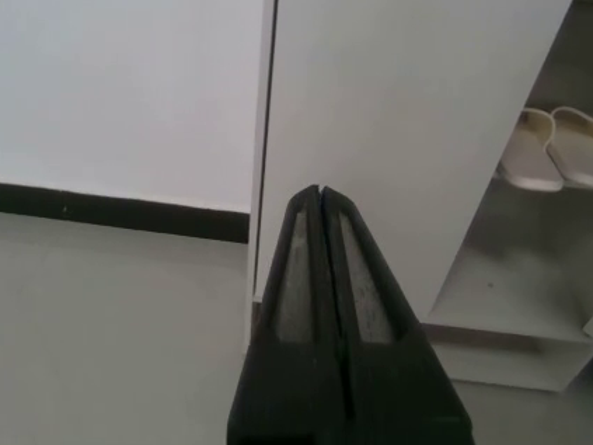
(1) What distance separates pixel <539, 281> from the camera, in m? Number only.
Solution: 0.81
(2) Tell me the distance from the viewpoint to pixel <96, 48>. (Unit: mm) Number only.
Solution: 776
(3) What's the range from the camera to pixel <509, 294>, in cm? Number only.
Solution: 78
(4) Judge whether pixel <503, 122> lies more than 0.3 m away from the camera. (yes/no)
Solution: yes
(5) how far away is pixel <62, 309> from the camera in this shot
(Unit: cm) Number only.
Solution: 84
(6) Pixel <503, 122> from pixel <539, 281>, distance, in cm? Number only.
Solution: 42
